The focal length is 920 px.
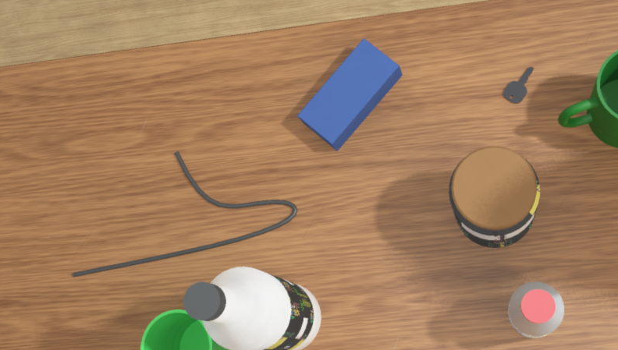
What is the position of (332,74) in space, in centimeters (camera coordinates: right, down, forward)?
(2.6, -11.1, 101.4)

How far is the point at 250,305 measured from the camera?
0.786 m

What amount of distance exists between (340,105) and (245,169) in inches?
5.37

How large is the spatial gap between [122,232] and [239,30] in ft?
2.694

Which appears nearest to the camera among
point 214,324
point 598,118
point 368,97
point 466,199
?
point 214,324

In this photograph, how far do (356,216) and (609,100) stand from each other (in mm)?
300

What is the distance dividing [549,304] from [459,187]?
5.35 inches

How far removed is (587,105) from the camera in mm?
896

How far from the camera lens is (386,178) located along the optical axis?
3.335 feet

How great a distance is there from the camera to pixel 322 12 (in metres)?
1.776

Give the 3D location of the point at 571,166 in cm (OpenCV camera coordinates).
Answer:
(28.1, -0.9, 97.9)

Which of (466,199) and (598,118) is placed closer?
(466,199)

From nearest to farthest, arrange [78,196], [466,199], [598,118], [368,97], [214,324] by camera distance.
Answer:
[214,324]
[466,199]
[598,118]
[368,97]
[78,196]

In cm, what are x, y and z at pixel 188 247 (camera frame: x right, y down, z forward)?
(-13.7, 8.3, 104.7)

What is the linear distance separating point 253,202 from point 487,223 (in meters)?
0.294

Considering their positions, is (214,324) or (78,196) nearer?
(214,324)

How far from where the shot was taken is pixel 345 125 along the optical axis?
1000 mm

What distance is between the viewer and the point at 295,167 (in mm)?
1040

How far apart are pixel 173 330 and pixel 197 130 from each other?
0.235 meters

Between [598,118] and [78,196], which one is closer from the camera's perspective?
[598,118]

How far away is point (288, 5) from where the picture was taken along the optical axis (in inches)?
70.62

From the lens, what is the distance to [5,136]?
1121 mm

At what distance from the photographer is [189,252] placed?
3.416ft
